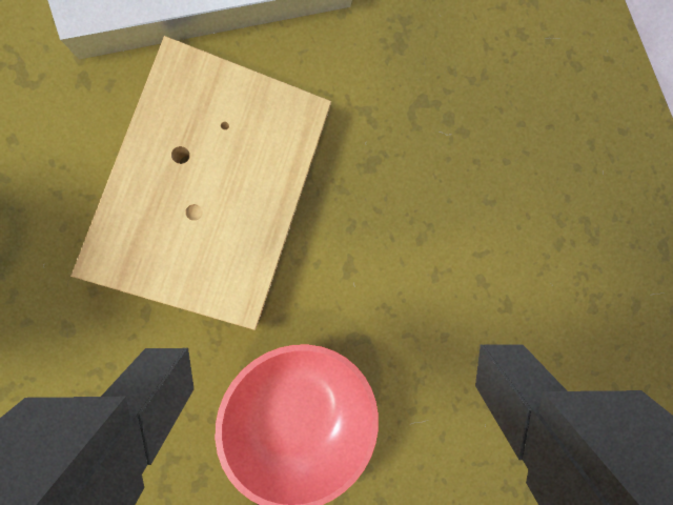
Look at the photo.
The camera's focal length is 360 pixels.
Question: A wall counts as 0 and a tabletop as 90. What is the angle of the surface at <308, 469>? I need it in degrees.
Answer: 39°

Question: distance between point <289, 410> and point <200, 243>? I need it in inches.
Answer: 4.1 inches

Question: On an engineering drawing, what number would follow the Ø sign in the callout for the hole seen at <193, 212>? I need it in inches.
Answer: 0.3 inches

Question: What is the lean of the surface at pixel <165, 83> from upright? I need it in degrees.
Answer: 90°

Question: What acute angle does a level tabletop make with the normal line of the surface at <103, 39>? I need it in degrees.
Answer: 0°

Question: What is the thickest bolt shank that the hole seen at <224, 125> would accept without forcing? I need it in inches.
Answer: 0.2 inches

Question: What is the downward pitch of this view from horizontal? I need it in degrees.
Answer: 80°

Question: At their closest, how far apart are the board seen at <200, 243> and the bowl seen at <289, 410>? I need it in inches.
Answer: 0.5 inches

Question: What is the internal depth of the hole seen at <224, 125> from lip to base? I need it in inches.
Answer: 0.2 inches

